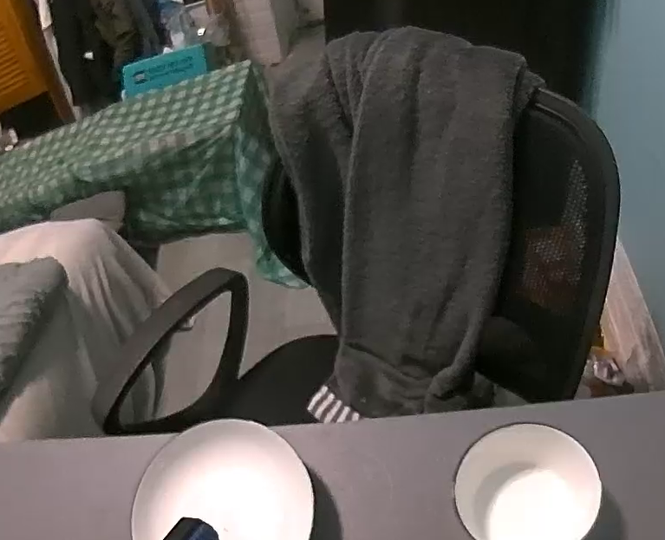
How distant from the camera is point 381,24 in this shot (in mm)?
941

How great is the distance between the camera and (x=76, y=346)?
1.079 meters

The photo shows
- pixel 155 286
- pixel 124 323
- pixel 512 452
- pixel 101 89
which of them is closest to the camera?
pixel 512 452

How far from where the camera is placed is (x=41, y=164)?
1.693 metres

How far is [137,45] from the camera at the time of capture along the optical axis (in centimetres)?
185.3

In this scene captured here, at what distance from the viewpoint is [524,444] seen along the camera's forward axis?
0.378 meters

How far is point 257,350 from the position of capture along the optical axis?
4.584 ft

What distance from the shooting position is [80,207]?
1553 millimetres

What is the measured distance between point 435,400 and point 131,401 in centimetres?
92.1

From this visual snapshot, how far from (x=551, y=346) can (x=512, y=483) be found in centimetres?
17.3

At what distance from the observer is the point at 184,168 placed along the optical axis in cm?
156.3

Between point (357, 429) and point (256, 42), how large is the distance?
7.647 feet

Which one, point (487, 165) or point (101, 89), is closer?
point (487, 165)

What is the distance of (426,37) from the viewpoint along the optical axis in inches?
18.90

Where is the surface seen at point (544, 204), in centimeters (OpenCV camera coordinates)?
(19.2, -6.5, 46.5)

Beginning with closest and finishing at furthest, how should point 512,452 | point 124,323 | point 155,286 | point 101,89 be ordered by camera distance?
point 512,452, point 124,323, point 155,286, point 101,89

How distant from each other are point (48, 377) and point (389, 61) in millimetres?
900

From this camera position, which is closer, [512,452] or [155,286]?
[512,452]

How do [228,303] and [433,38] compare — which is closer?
[433,38]

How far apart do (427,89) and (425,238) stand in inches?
6.31

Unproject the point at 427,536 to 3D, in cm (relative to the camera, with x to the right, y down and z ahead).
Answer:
(7.0, 21.2, 38.2)

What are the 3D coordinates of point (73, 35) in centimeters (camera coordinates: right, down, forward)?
(-106.8, -97.0, 181.4)

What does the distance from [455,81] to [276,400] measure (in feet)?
1.617
